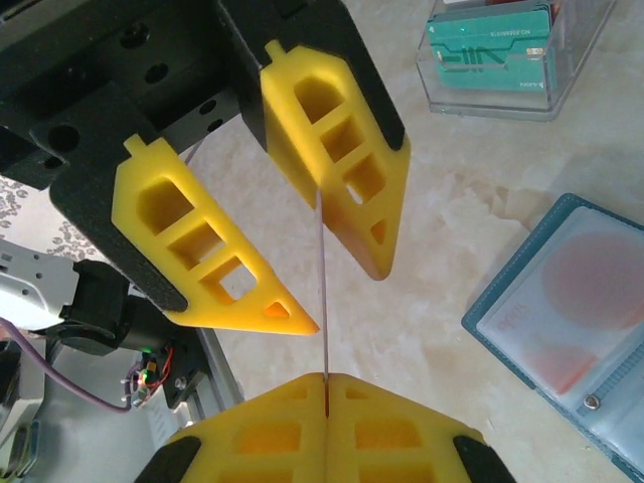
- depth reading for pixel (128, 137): 0.085 meters
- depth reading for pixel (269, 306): 0.103 meters
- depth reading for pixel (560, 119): 0.261 meters
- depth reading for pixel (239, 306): 0.098 meters
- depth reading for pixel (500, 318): 0.235 meters
